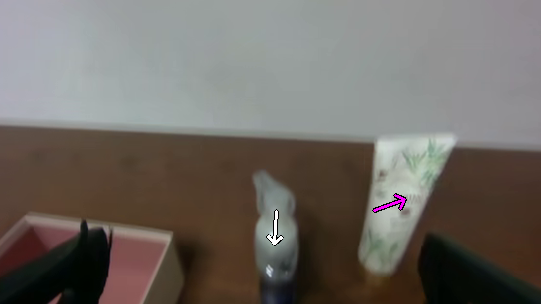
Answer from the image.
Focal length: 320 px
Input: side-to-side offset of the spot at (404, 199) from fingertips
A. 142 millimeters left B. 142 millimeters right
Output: B. 142 millimeters right
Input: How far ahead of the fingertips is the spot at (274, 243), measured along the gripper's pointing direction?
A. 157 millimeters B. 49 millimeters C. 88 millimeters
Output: A. 157 millimeters
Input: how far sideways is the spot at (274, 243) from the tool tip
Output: 9 millimeters right
